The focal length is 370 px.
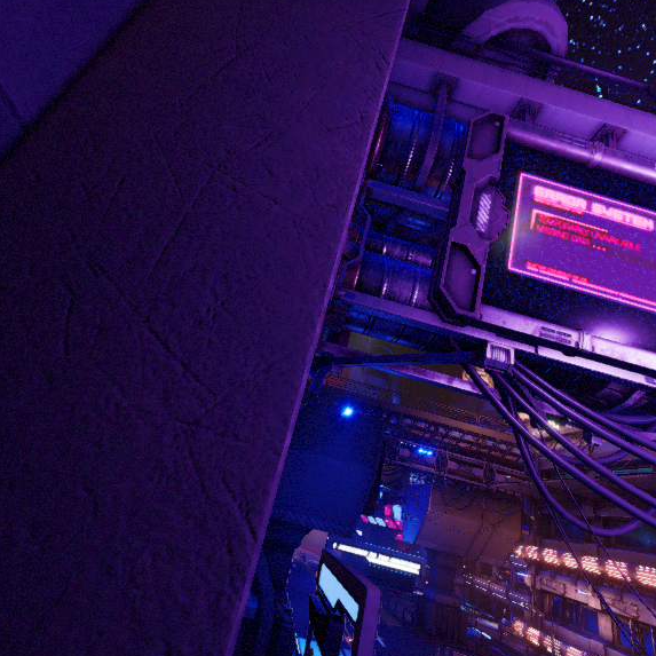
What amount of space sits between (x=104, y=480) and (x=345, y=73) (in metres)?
4.32

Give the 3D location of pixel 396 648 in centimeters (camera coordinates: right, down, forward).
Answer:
(560, 2624, 2960)

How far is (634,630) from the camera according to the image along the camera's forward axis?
18.7 metres

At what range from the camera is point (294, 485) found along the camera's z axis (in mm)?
19686

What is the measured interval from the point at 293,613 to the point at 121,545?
38498 millimetres

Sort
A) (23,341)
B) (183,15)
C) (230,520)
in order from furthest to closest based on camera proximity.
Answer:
(183,15) → (23,341) → (230,520)

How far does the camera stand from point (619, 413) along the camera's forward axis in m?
7.51

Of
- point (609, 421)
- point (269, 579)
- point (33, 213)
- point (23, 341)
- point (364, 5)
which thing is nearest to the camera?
point (23, 341)

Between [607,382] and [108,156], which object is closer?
[108,156]

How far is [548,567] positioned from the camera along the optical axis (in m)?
24.4

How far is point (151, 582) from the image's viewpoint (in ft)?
6.23

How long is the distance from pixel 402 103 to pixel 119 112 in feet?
17.7

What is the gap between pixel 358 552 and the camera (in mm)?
18757

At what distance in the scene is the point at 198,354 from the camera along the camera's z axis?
8.03 ft

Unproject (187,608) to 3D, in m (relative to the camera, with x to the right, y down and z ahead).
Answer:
(-0.73, 1.45, 1.87)

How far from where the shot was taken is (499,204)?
492cm

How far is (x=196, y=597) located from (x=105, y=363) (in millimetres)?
1456

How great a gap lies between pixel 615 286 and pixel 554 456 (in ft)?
7.95

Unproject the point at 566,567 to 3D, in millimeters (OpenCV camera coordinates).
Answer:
(14543, 14635, 22209)

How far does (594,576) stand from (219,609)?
90.1 feet

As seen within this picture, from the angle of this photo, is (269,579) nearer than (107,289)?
No

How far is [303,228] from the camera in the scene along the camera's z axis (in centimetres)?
302
